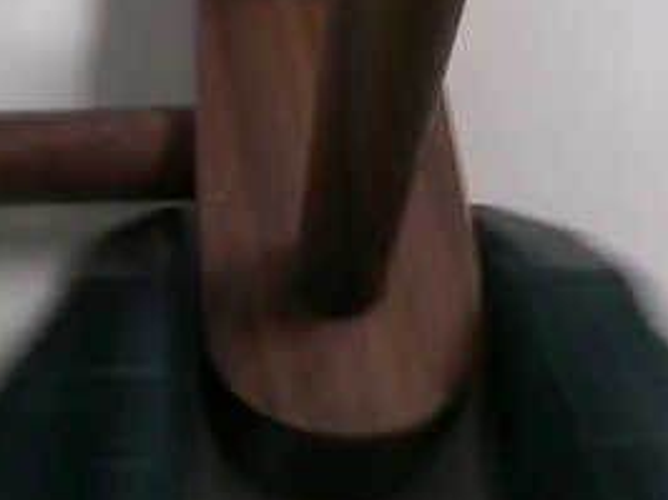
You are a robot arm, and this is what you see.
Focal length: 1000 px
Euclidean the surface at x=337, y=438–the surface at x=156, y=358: 0.016 m
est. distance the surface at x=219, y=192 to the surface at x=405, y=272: 0.018 m
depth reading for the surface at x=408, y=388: 0.081 m
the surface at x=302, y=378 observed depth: 0.081 m
